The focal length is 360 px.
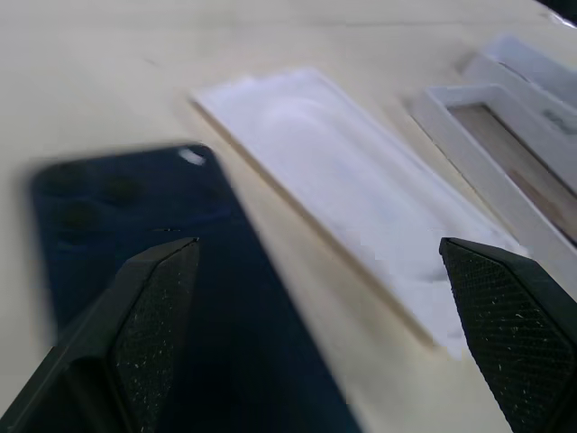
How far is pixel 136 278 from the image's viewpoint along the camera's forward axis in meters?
0.070

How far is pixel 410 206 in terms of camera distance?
0.190 m

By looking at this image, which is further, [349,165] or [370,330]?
[349,165]

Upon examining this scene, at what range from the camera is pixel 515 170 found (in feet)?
0.792

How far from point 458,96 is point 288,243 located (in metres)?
0.201

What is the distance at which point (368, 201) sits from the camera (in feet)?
0.603

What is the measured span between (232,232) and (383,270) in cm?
7.0

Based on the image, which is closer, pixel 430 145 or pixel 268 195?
pixel 268 195

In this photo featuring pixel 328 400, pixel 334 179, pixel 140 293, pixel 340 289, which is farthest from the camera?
pixel 334 179

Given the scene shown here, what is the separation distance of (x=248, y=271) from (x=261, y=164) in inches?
2.52

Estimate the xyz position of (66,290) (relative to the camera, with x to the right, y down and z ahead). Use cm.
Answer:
(-7.2, 2.3, 11.4)

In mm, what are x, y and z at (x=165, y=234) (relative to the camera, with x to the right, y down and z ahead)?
(-47, 6, 133)

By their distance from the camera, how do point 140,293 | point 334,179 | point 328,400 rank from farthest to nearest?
1. point 334,179
2. point 328,400
3. point 140,293

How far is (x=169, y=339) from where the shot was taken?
0.077 metres

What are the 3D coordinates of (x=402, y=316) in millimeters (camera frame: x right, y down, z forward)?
(48, 41, 150)

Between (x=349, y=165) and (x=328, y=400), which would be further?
(x=349, y=165)

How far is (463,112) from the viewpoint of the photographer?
269mm

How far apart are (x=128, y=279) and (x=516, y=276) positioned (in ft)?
0.254

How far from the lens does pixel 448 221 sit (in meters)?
0.193

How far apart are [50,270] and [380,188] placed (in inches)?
6.03

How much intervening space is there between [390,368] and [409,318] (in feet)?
0.081

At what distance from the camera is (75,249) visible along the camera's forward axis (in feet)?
0.398

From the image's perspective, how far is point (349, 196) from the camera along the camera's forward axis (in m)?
0.182
